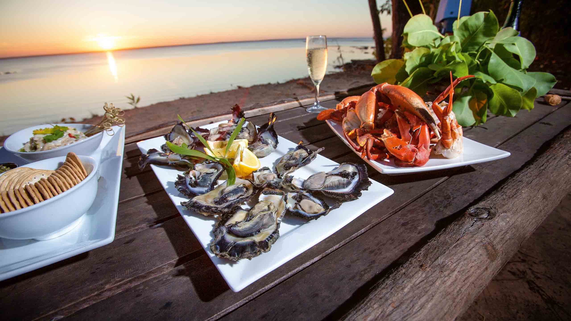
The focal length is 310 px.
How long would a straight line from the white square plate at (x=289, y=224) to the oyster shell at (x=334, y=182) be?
about 3.3 in
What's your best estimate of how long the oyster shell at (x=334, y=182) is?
about 4.4 in
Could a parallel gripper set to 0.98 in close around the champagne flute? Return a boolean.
false
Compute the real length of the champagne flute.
about 8.7 in
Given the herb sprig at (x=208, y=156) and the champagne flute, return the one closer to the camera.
the herb sprig
